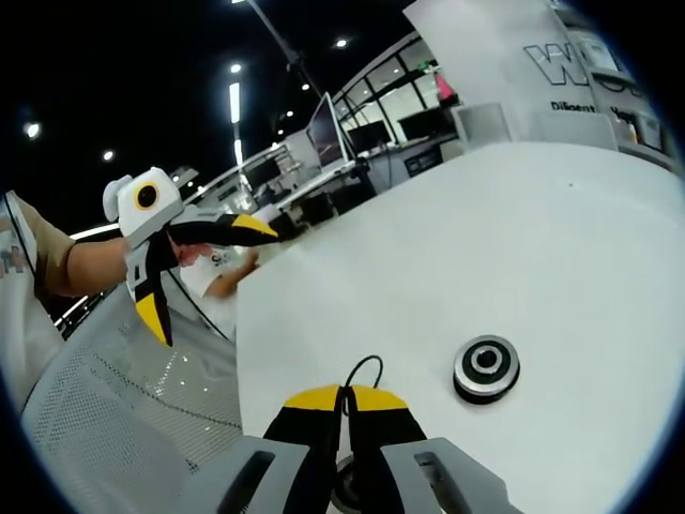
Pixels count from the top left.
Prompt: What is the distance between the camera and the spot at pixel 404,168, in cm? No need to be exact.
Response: 172 cm.

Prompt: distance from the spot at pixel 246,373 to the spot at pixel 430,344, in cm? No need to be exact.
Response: 19 cm.

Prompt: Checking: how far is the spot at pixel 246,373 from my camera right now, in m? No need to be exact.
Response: 0.22 m.

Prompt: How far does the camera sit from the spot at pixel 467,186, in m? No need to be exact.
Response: 0.40 m.

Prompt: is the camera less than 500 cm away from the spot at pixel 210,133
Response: Yes.

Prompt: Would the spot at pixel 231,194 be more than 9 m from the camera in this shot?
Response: No.

